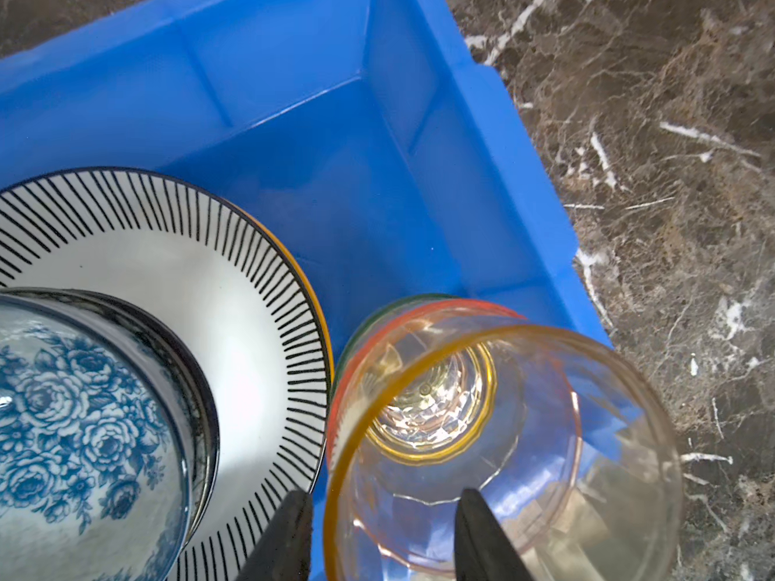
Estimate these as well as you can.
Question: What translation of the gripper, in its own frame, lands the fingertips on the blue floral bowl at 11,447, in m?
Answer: The fingertips will meet the blue floral bowl at 11,447 after a gripper-frame move of 0.150 metres left, 0.038 metres down and 0.057 metres forward.

